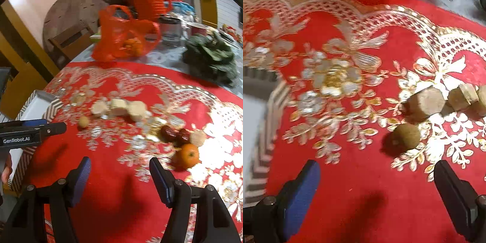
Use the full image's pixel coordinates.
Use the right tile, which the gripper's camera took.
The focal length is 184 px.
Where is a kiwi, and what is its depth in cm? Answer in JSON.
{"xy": [404, 138], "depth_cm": 15.4}
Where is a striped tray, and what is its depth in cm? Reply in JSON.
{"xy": [268, 127], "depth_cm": 13.4}
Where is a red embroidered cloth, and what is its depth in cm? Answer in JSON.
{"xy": [349, 211], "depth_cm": 14.6}
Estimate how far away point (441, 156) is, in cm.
17.2
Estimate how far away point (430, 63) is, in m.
0.207
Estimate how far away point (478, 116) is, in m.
0.192
